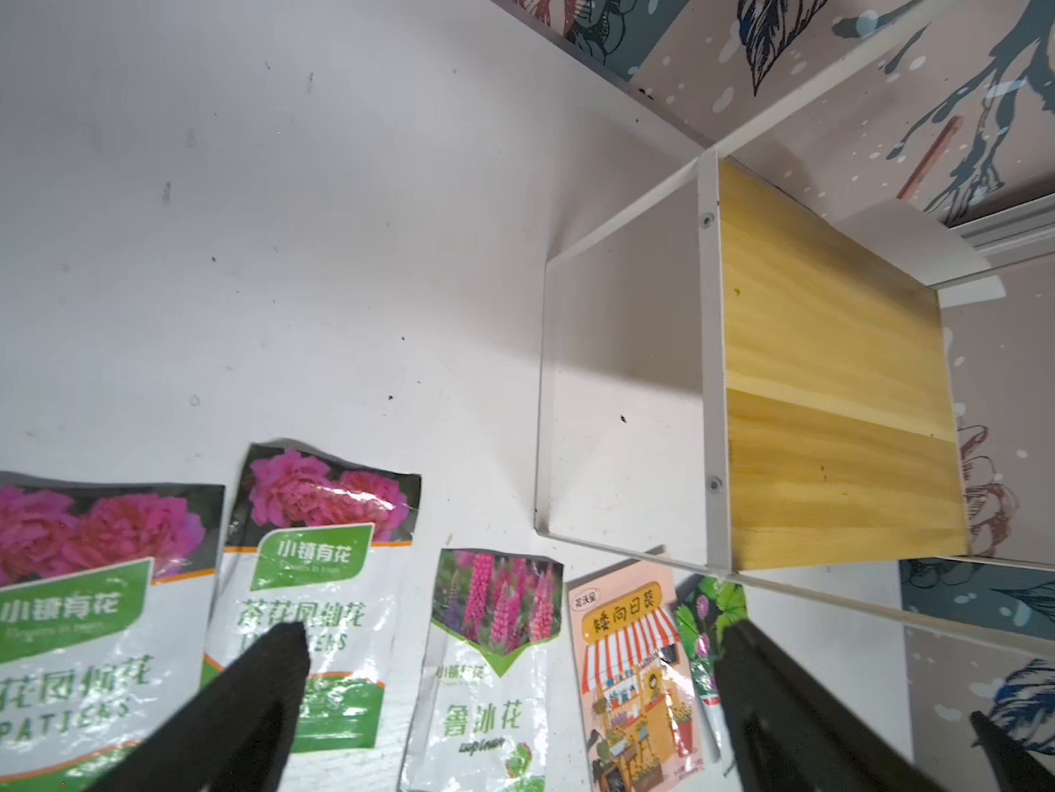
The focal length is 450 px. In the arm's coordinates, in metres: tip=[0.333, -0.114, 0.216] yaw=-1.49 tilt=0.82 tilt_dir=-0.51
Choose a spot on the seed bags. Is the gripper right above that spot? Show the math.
Seed bags: at (312, 548)
Spot straight below the gripper: (344, 537)
Error right in the picture ≈ -0.017 m
Error up in the picture ≈ -0.005 m
Picture right, in the arm's axes = (cos(yaw), sin(yaw)) = (cos(-1.49), sin(-1.49)) = (0.081, -0.997)
Picture up, in the arm's axes = (-sin(yaw), cos(yaw)) = (0.997, 0.081)
Move = error right · picture right + error up · picture up = -0.017 · (0.081, -0.997) + (-0.005) · (0.997, 0.081) = (-0.006, 0.017) m
Goal = tip + move = (0.333, -0.114) + (-0.006, 0.017) = (0.327, -0.097) m
Length of the move = √((-0.006)² + 0.017²) = 0.018 m
Lined up (within 0.02 m)? 0.018 < 0.02, so yes
